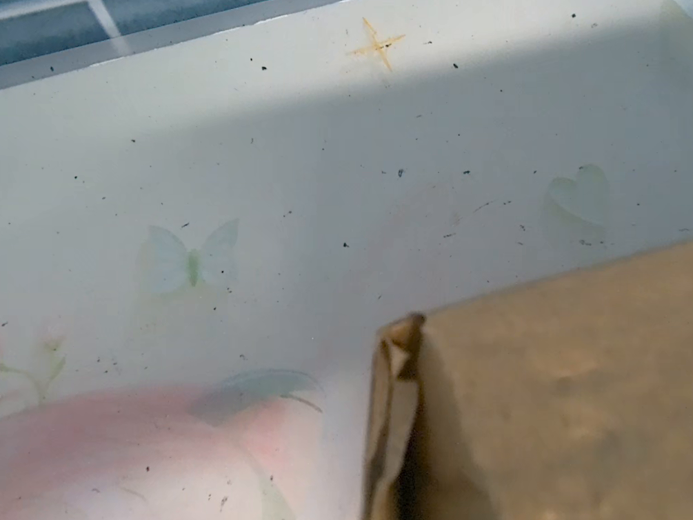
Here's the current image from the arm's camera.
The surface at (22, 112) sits 254 mm from the camera.
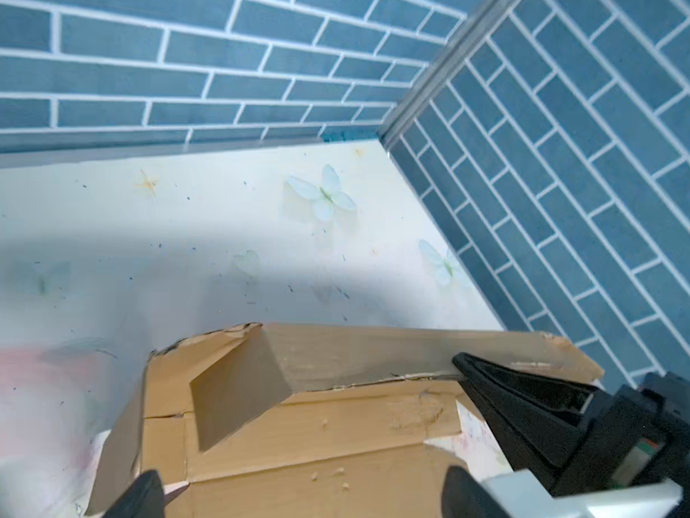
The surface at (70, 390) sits 271 mm from the camera.
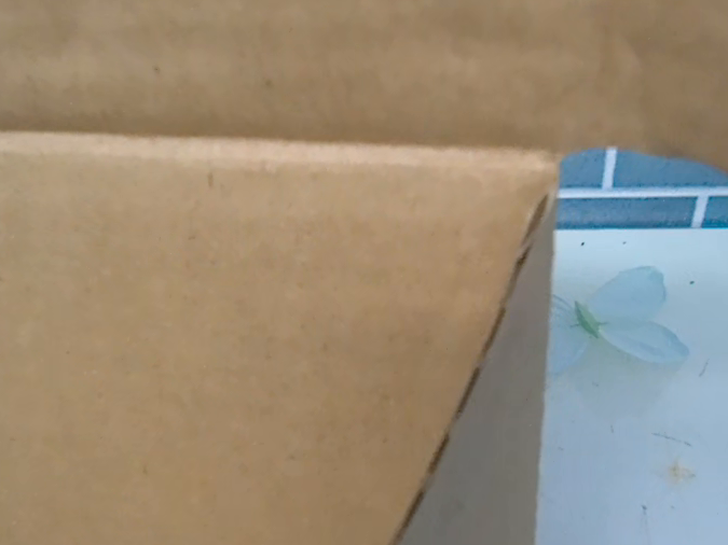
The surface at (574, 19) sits 80 mm from the camera.
